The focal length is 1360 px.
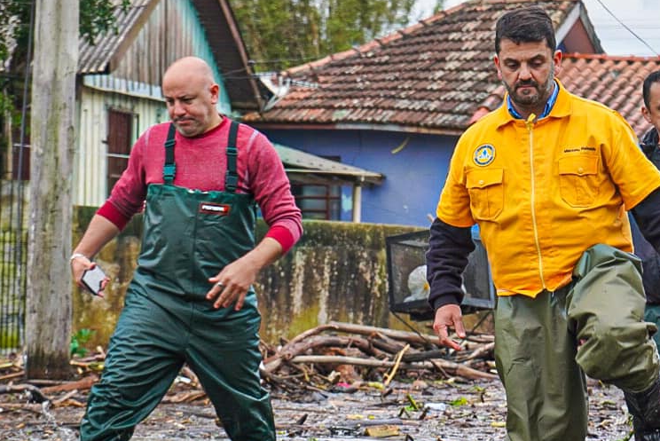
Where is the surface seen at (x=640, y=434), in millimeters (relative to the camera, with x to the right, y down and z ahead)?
(1347, 928, 5799)

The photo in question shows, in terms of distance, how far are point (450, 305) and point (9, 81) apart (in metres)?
13.7

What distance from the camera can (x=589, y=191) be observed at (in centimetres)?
564

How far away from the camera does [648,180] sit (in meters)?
5.62

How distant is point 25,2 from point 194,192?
37.9ft

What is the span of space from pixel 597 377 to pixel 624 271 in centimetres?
46

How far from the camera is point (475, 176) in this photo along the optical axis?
5836 mm

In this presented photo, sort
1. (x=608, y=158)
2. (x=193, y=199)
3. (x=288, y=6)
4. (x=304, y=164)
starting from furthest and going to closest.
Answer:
(x=288, y=6)
(x=304, y=164)
(x=193, y=199)
(x=608, y=158)

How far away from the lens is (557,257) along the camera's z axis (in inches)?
223

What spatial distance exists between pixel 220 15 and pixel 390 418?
66.0ft

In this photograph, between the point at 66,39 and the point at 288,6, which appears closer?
the point at 66,39

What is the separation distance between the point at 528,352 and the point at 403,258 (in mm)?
8740

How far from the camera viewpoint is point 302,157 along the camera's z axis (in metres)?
27.3

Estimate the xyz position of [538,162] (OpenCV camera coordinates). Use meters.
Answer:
(0.87, -0.24, 5.65)

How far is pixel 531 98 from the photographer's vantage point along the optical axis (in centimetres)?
559

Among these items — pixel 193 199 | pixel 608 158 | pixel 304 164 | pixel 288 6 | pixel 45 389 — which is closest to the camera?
pixel 608 158

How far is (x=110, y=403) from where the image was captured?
707 centimetres

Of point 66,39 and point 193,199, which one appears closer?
point 193,199

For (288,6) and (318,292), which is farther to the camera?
(288,6)

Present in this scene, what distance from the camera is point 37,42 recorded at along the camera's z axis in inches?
443

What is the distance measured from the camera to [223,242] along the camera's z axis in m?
7.01

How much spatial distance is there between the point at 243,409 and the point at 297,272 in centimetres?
848

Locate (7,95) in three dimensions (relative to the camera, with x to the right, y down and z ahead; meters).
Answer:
(-4.31, -1.66, 18.82)
